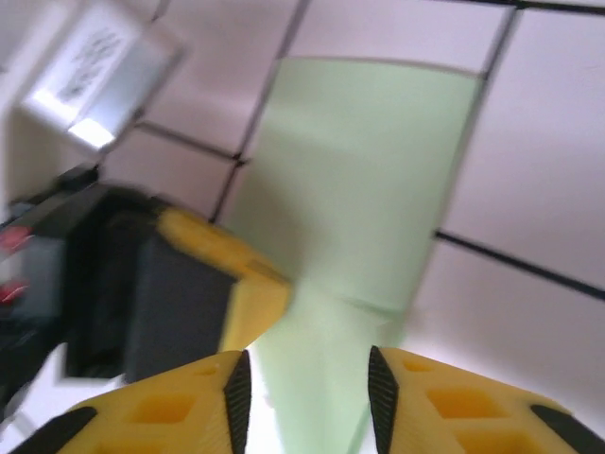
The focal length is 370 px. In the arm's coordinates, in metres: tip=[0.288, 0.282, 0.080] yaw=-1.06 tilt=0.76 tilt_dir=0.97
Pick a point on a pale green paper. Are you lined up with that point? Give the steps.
Pale green paper: at (369, 181)
Going straight down, the gripper lands at: (375, 343)
Gap right in the image ≈ 0.002 m
Gap up in the image ≈ 0.070 m
Image right, in the arm's axes = (cos(yaw), sin(yaw)) = (cos(-1.06), sin(-1.06)) = (0.489, -0.872)
Image up, in the arm's axes = (-sin(yaw), cos(yaw)) = (0.872, 0.489)
Move = gap right * image right + gap up * image up = 0.002 * (0.489, -0.872) + 0.070 * (0.872, 0.489) = (0.062, 0.032) m
Goal = tip + move = (0.288, 0.282) + (0.062, 0.032) = (0.350, 0.314) m
Length of the move = sqrt(0.062^2 + 0.032^2) = 0.070 m
Lined up (within 0.02 m)? 0.070 >= 0.02, so no
